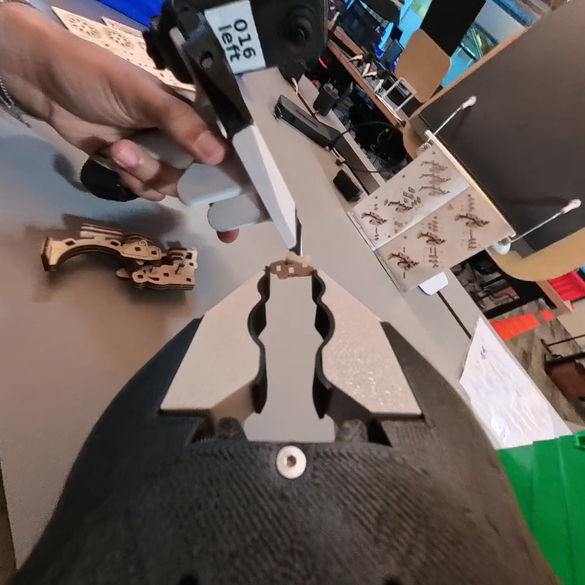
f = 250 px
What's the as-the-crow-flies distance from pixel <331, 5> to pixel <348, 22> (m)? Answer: 0.502 m
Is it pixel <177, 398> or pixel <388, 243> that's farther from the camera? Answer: Pixel <388, 243>
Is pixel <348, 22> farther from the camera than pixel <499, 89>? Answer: Yes
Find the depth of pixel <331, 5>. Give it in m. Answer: 2.041 m
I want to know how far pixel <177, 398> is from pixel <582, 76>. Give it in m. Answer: 0.603 m
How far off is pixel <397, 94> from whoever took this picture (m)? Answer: 1.695 m
